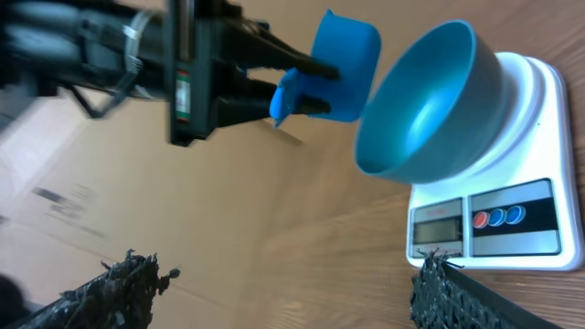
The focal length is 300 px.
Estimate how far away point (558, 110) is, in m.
0.231
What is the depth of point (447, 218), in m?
0.281
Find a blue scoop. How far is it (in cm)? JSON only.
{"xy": [345, 46], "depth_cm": 21.9}
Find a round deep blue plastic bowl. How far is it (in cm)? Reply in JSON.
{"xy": [427, 91], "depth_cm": 35.0}
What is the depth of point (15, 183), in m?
0.739
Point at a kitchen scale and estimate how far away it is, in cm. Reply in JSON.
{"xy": [494, 215], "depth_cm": 23.8}
